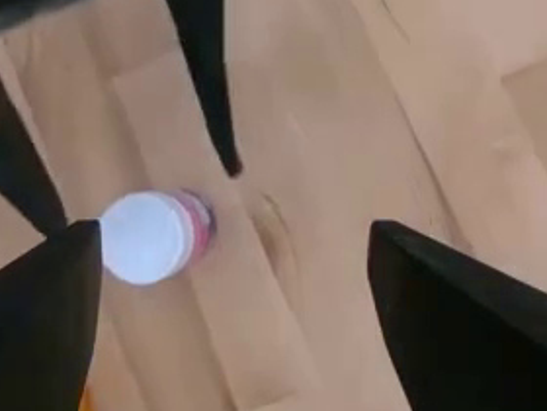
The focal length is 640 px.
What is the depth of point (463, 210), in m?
0.308
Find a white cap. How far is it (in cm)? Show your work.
Location: (145, 231)
Endpoints: (143, 192), (150, 282)
Size in pixels = sqrt((150 - 143)^2 + (282 - 192)^2) = 90 px
Actual size ≈ 3.7 cm
Depth = focal length * actual size / size in pixels = 640 * 3.7 / 90 = 26.3 cm
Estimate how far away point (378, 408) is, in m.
0.311
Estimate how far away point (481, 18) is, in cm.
31.2
